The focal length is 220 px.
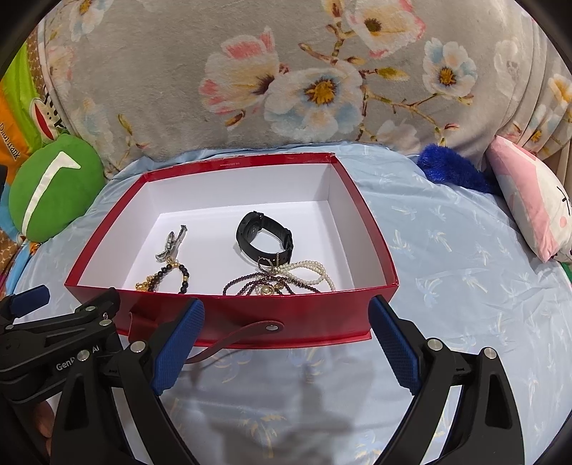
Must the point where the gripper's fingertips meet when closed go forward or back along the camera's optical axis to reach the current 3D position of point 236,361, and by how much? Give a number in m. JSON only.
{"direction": "forward", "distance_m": 0.061}

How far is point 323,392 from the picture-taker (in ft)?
0.544

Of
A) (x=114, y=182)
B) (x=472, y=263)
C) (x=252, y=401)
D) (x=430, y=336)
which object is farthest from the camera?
(x=114, y=182)

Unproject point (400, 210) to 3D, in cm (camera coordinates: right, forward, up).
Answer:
(20.5, 36.2, 5.4)

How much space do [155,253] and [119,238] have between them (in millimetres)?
64

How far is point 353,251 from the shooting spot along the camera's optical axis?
0.841 feet

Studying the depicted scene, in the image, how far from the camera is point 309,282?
10.03 inches

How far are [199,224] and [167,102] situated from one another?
314 millimetres

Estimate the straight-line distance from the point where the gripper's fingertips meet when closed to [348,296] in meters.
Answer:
0.043

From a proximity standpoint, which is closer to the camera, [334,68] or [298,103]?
[334,68]

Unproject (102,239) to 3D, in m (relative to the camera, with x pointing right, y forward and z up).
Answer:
(-0.245, 0.216, 0.002)

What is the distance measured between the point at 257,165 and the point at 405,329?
310mm

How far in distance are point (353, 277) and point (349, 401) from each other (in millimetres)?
143

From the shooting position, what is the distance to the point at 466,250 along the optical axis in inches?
11.21

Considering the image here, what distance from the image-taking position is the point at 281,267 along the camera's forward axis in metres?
0.269

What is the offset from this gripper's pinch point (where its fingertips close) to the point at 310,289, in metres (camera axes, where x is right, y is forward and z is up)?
(0.024, 0.120, -0.019)

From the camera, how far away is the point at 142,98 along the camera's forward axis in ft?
1.142

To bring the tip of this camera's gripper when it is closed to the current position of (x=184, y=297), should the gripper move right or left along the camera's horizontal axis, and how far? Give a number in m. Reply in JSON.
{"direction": "left", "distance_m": 0.074}

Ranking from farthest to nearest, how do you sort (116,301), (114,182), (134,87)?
(114,182)
(134,87)
(116,301)

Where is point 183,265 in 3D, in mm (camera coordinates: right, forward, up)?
(-144, 280, -34)

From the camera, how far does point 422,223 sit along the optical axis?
0.336 metres

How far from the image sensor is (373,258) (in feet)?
0.647

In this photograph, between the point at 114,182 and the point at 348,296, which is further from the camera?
the point at 114,182

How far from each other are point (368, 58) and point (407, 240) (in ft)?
1.204

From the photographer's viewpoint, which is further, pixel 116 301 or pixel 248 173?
pixel 248 173

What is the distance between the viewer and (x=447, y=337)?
0.189m

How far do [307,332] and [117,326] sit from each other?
22.4 centimetres
